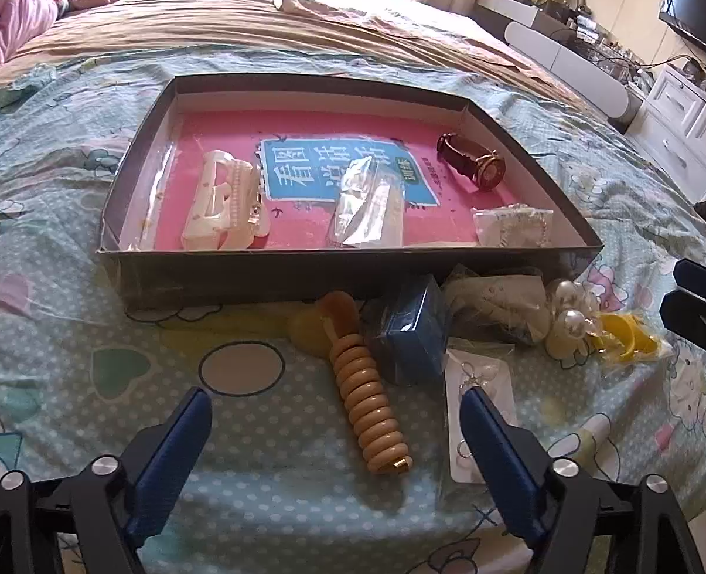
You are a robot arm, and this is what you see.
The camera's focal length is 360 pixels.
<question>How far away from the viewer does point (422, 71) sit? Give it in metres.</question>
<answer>0.484 metres</answer>
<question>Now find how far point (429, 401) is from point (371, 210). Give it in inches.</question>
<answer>4.2 inches</answer>
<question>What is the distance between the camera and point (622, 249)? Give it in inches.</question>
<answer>11.6 inches</answer>
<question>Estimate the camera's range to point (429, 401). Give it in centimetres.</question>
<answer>15.5 centimetres</answer>
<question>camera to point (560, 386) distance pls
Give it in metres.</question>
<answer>0.176 metres</answer>
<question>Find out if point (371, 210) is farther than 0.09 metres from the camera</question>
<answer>yep</answer>
